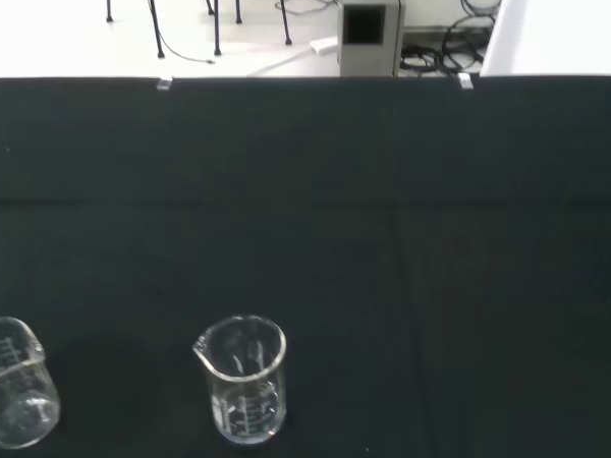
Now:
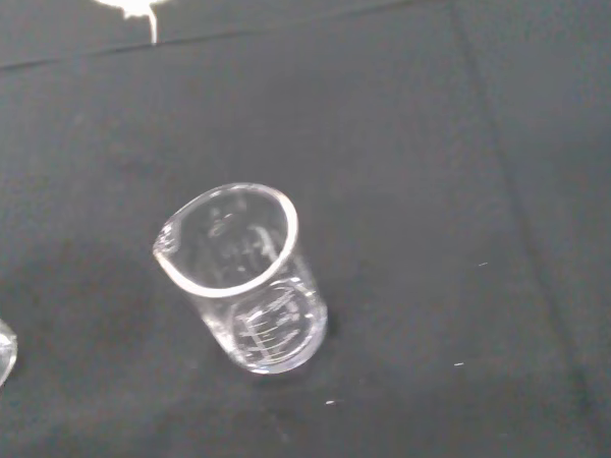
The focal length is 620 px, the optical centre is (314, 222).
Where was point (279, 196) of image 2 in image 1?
[278, 328]
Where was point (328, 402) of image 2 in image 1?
out of view
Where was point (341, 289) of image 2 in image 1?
[298, 394]
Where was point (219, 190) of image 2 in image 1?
[240, 317]
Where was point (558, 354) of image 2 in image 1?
[430, 453]
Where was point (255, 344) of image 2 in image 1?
[243, 418]
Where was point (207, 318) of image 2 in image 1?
[213, 396]
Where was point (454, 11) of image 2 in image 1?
[393, 216]
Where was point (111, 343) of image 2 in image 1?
[133, 410]
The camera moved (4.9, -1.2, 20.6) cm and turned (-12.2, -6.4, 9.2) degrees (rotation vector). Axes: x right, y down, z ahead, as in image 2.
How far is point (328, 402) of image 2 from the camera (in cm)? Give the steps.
Same point in image 1: out of view, so can't triangulate
Depth ≈ 34.0 cm
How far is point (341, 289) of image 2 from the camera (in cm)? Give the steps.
Same point in image 1: (298, 394)
Lens distortion: small
Corrected for the turn = (298, 394) rotated by (12.2, 6.4, -9.2) degrees = (383, 254)
Disparity in x = 383 − 341 = 42 px
Pixels from centre = 383 − 314 = 69 px
Depth = (focal length × move right − pixels from centre × move ahead) ÷ disparity = (620 × 4.9 − 69 × 20.6) ÷ 42 = (3038 − 1421.4) ÷ 42 = 1616.6 ÷ 42 = 38.5 cm
